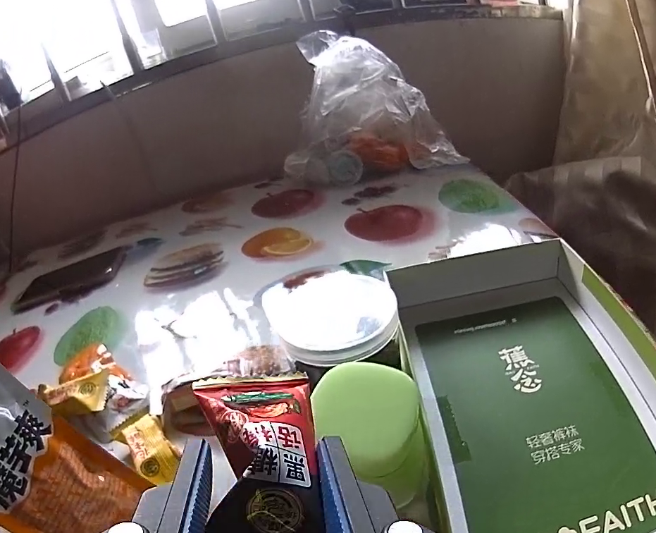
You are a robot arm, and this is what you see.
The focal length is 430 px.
Report the depth value at the open green box at pixel <550, 415>. Use a full sentence.
Answer:
The picture puts the open green box at pixel <550, 415> at a depth of 21.7 centimeters.
Report the depth value at the green-lidded jar at pixel <367, 415>. Use a full sentence.
Answer:
The picture puts the green-lidded jar at pixel <367, 415> at a depth of 17.4 centimeters.
Report the depth value at point <48, 252>. Tell me briefly.
Answer:
The picture puts point <48, 252> at a depth of 62.6 centimeters.
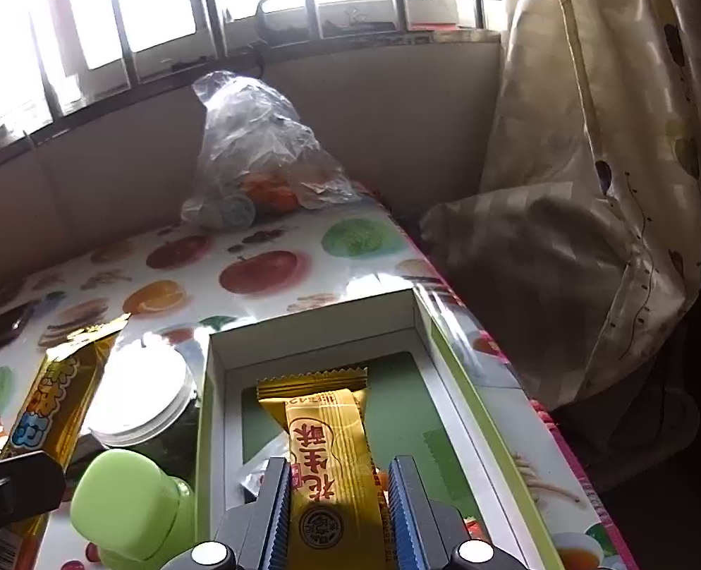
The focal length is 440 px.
Report the depth value at the yellow snack packet at pixel <335, 484>. Use a full sentence.
Answer:
The picture puts the yellow snack packet at pixel <335, 484> at a depth of 10.6 centimeters.
Report the depth value at point <232, 223>. Tell me briefly.
Answer:
The picture puts point <232, 223> at a depth of 54.6 centimeters.
Report the depth value at point <531, 257>. Tell me briefly.
Answer:
The picture puts point <531, 257> at a depth of 56.0 centimeters.
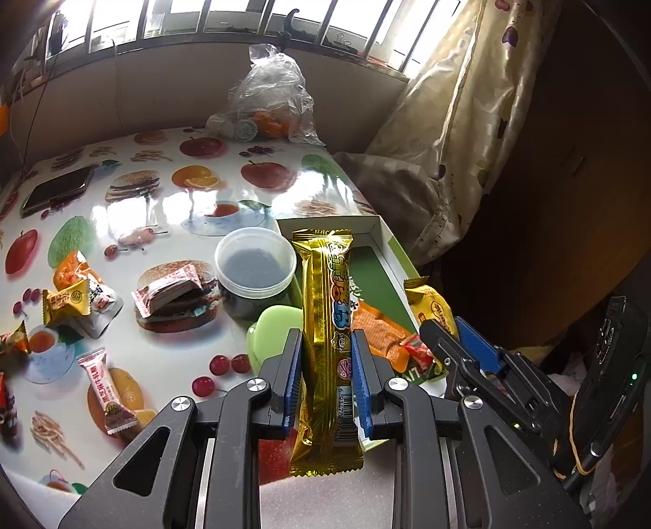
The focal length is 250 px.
Report the depth value at the gold snack bar at pixel <326, 346>. Use a full sentence.
Answer:
The picture puts the gold snack bar at pixel <326, 346> at a depth of 10.8 centimeters.
Report the depth value at point <300, 100>. Tell me briefly.
Answer:
The picture puts point <300, 100> at a depth of 37.4 centimeters.
Report the depth value at the plastic bag at pixel <273, 98>. Use a full sentence.
Answer:
The picture puts the plastic bag at pixel <273, 98> at a depth of 36.8 centimeters.
